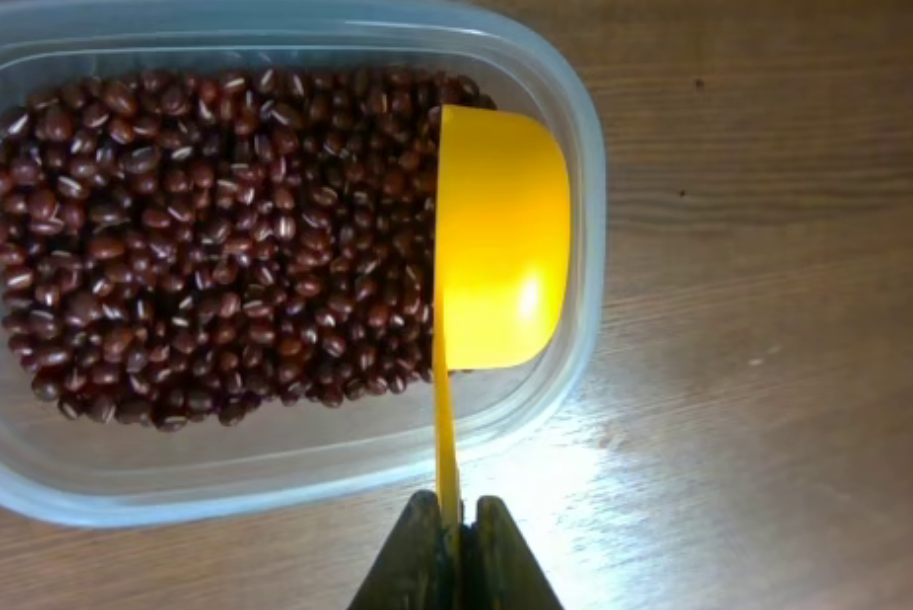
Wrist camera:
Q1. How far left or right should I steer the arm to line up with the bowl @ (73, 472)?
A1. left: 13.2 cm

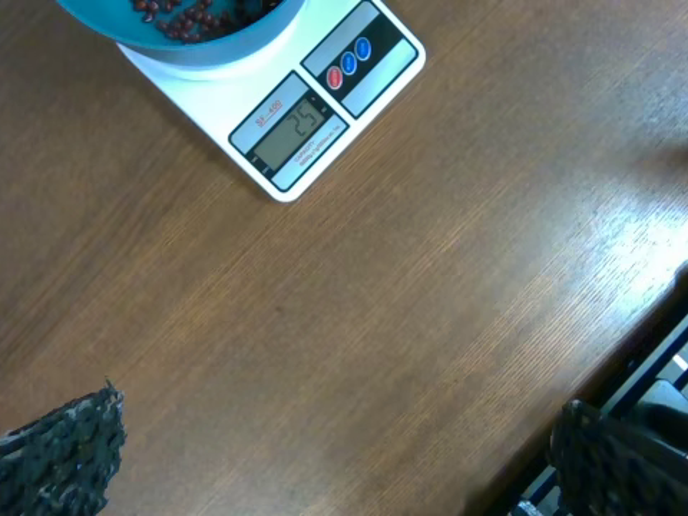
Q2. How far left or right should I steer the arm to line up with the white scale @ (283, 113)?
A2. left: 4.4 cm

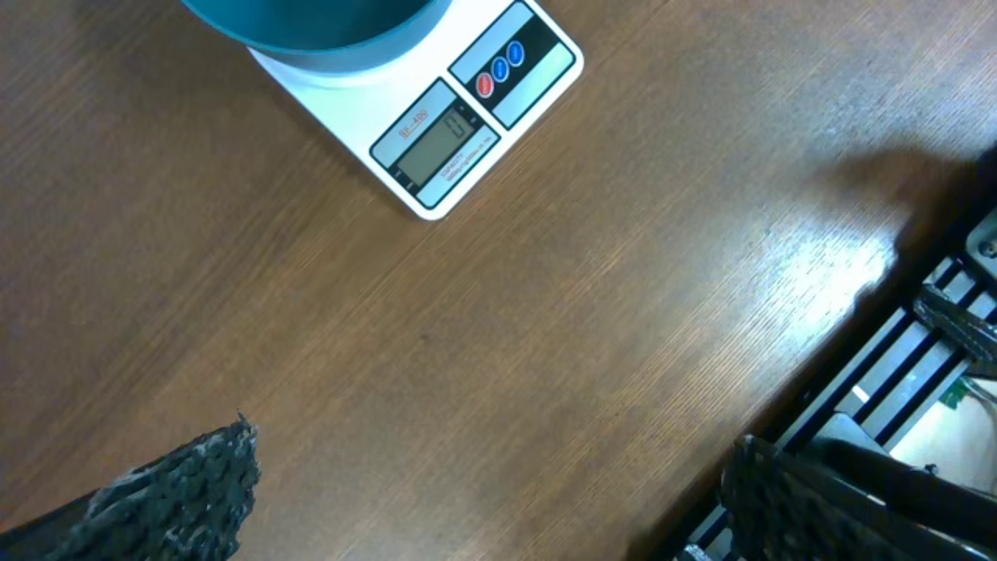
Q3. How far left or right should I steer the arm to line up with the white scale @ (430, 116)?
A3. left: 4.4 cm

